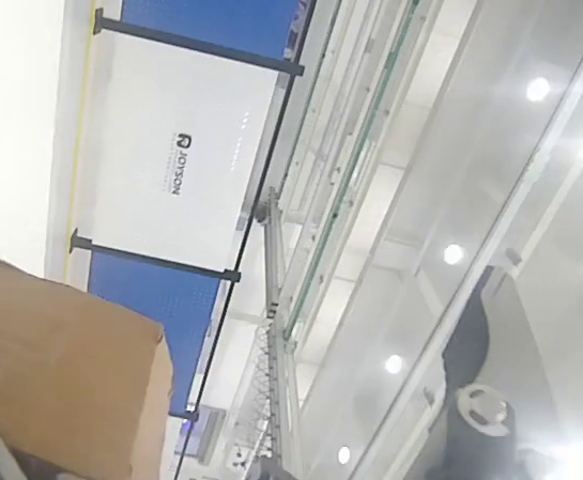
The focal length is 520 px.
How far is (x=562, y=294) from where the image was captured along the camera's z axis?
16.350ft

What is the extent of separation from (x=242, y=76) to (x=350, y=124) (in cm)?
277.4

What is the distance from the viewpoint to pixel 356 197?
593.4cm

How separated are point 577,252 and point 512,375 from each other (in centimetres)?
534.4

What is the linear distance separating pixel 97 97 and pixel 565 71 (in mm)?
3604

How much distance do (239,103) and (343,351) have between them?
430.5 cm

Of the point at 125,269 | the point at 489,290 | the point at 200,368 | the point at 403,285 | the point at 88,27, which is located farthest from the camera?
the point at 403,285

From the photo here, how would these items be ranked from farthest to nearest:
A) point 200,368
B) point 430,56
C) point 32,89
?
1. point 430,56
2. point 200,368
3. point 32,89

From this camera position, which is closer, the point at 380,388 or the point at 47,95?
the point at 47,95

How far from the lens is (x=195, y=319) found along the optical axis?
148.45 inches

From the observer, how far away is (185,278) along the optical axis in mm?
3596

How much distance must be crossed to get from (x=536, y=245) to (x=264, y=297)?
2.992 metres

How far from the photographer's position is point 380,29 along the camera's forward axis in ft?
16.709

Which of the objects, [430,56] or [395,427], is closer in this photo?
[430,56]

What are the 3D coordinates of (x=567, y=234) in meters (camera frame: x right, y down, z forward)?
(2.430, -0.045, 4.879)

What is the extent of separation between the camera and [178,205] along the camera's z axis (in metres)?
3.365

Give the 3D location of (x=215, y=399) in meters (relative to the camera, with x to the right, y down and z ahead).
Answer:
(-1.001, 2.120, 6.722)

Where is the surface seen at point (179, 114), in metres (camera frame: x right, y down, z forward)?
(-0.681, -0.765, 3.081)

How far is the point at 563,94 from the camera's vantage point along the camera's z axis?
4388 millimetres

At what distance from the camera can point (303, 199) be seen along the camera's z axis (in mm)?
6031

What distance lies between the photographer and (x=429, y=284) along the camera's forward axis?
5741 millimetres

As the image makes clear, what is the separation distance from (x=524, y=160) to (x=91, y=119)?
3660 mm

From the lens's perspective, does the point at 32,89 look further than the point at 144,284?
No
